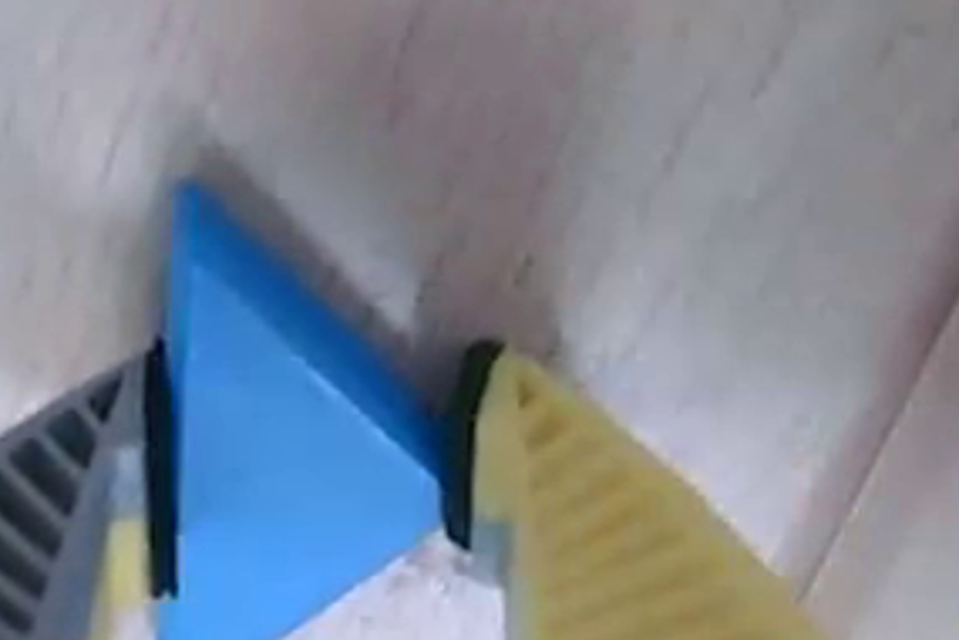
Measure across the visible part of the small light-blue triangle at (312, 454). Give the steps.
Physical span ≈ 2.2 cm
Opposite edges: (150, 448), (442, 460)
Span in pixels = √((442 − 150)² + (460 − 448)²) = 292 px
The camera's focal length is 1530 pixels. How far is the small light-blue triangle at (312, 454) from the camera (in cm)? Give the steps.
Distance from the camera = focal length × physical span / span in pixels = 1530 × 2.2 / 292 = 11.5 cm
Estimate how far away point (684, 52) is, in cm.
10.6
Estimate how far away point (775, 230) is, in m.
0.11
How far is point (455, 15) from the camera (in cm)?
10.4
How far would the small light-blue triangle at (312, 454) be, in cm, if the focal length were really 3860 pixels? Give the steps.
Distance from the camera = focal length × physical span / span in pixels = 3860 × 2.2 / 292 = 29.1 cm
